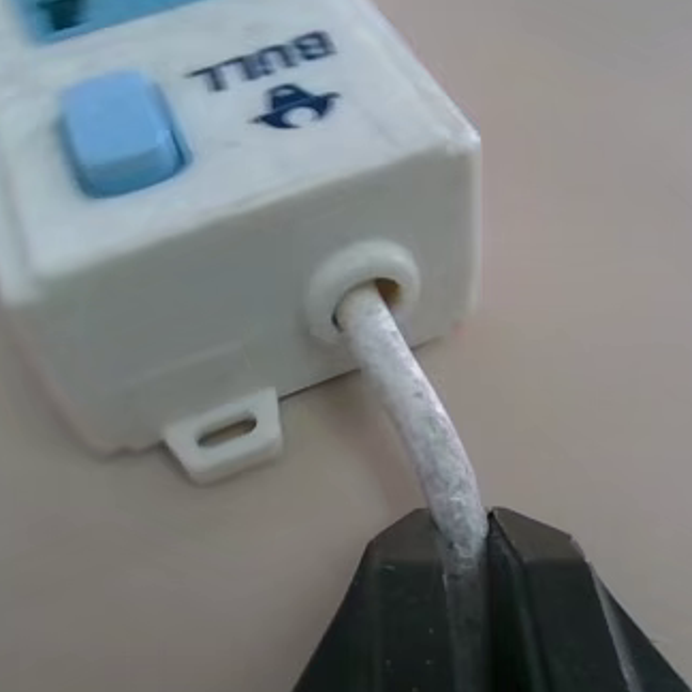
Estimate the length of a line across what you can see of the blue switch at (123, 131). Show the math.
Actual size: about 1.4 cm
Edge pixels: (64, 151), (171, 115)
Size in the image = sqrt((171 - 64)^2 + (151 - 115)^2) = 113 px
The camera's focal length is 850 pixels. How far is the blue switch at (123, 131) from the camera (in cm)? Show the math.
Depth = focal length * actual size / size in the image = 850 * 1.4 / 113 = 10.5 cm
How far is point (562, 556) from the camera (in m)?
0.080
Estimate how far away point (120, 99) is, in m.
0.103
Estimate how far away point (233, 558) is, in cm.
11.2
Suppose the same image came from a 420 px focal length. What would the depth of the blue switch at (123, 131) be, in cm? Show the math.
Depth = focal length * actual size / size in the image = 420 * 1.4 / 113 = 5.2 cm
